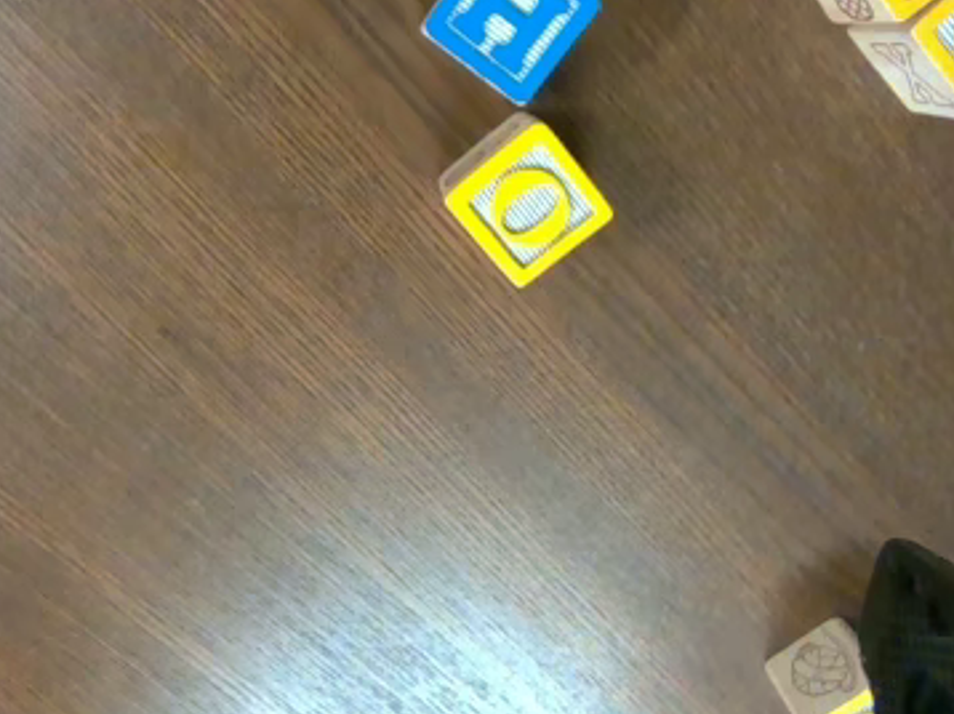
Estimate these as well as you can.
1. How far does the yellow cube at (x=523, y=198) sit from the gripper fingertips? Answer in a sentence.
From the end effector fingertips to the yellow cube at (x=523, y=198) it is 13.3cm.
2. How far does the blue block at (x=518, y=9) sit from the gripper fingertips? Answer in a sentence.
From the end effector fingertips to the blue block at (x=518, y=9) it is 14.6cm.
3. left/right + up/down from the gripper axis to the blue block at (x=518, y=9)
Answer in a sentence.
To center the blue block at (x=518, y=9) on the tool axis, the gripper moves 3.0cm right and 4.7cm up.
